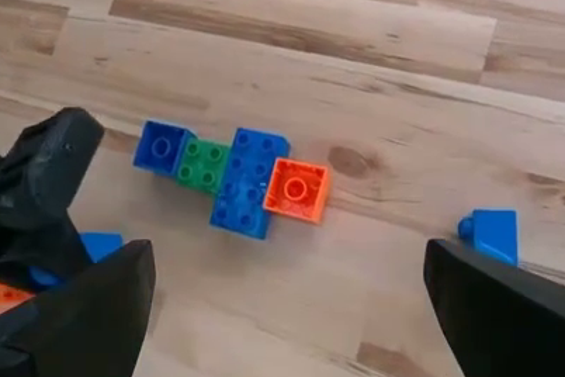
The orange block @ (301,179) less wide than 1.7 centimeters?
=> no
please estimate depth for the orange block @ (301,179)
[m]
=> ~0.274 meters
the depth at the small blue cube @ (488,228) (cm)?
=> ~22.8 centimeters
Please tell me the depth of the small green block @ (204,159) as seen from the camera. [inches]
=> ~11.6 inches
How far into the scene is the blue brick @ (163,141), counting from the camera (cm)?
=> ~30.5 centimeters
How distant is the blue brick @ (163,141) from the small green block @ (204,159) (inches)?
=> ~1.3 inches
